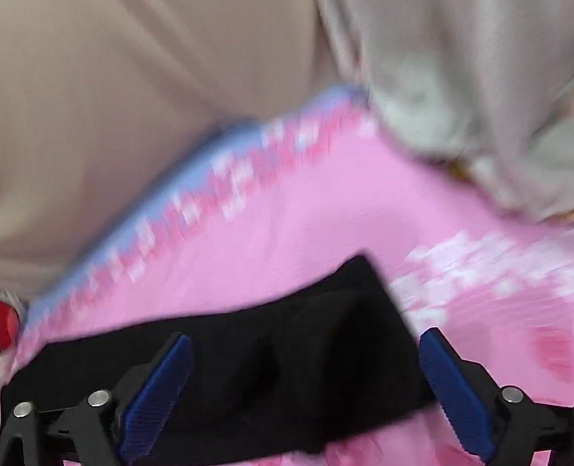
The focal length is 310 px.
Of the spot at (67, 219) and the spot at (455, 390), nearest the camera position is the spot at (455, 390).
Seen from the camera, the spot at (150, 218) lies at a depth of 46.5 centimetres.
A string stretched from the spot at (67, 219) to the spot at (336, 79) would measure 57.2 centimetres.
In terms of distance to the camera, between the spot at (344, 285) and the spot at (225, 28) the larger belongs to the spot at (225, 28).
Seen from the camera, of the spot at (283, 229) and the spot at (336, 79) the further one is the spot at (336, 79).
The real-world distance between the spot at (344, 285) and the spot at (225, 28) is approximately 34.3 centimetres.
